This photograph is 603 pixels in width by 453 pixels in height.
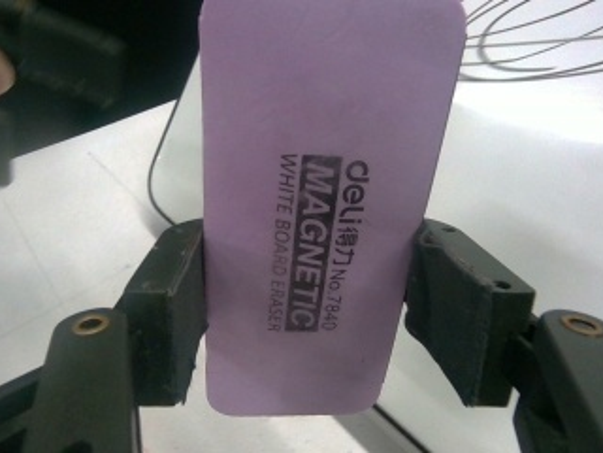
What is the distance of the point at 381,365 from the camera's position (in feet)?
0.329

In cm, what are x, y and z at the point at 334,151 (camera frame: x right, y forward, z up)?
(0.6, 8.2, 1.5)

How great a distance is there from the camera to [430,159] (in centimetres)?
8.6

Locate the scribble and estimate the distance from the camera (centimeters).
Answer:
(571, 42), 16.1 centimeters

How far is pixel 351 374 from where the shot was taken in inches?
3.94

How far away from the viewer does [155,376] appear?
2.77 inches

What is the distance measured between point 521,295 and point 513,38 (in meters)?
0.145

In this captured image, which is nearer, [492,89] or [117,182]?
[492,89]

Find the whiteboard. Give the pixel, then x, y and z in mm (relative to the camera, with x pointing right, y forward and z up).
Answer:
(553, 189), at (91, 156, 13)

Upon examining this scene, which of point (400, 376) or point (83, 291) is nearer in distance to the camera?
point (400, 376)

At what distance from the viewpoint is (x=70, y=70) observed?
0.162m

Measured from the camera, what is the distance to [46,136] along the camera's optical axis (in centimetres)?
45.7

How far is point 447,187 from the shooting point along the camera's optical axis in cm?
17.8

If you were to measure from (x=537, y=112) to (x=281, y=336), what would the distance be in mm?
136

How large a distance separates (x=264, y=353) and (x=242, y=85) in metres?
0.060

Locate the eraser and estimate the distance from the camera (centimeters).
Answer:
[325,199], 8.6 centimeters

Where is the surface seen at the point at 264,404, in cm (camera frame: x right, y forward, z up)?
(-0.9, 10.1, -4.4)

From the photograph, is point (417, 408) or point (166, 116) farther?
point (166, 116)

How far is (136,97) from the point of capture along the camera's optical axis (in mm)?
507

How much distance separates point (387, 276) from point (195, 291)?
0.043m
